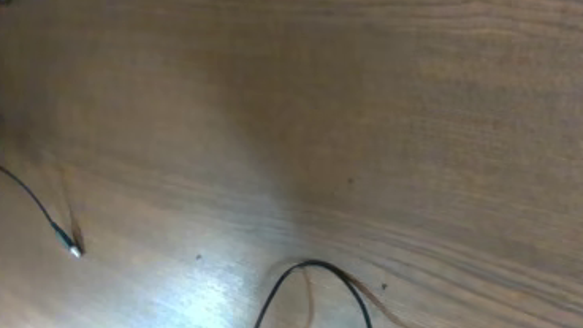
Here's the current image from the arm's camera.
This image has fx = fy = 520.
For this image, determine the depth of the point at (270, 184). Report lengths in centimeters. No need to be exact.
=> Close to 41 centimeters.
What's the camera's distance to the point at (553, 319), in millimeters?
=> Approximately 286 millimeters.
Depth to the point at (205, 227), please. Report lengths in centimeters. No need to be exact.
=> Roughly 46 centimeters.
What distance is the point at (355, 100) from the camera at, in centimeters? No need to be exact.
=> Depth: 35 centimeters.
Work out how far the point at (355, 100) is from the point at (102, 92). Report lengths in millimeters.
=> I'd say 297 millimeters.
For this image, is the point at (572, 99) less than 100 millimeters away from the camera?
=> no
